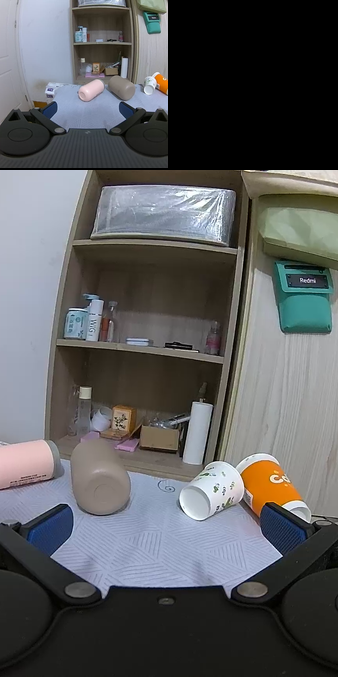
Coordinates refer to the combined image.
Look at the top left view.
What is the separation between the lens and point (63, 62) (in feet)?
3.742

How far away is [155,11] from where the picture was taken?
0.387m

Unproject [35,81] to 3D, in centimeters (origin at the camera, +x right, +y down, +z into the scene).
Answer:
(-70.6, -2.9, 129.2)

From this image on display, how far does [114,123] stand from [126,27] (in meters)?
0.811

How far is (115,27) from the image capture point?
0.829m

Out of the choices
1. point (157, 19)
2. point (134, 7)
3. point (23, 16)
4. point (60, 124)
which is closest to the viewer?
point (60, 124)

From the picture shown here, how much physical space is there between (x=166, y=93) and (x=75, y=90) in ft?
1.482

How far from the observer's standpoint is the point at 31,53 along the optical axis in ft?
3.705

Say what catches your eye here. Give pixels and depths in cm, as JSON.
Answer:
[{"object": "pale patterned cloth", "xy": [86, 113], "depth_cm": 29.9}, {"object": "taupe cup", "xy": [122, 87], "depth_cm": 33.7}, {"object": "pink cup", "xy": [91, 90], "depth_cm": 35.5}]

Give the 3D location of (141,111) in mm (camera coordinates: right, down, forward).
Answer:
(59, 29, 83)

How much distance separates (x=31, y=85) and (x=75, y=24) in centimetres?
109.5

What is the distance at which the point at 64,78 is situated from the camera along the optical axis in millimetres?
1224

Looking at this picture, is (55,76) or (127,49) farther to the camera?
(55,76)

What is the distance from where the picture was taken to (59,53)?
1100 mm

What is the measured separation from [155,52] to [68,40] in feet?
3.008

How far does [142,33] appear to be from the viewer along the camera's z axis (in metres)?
0.536

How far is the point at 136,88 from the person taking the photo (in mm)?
441

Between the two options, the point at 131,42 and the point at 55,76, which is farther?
the point at 55,76
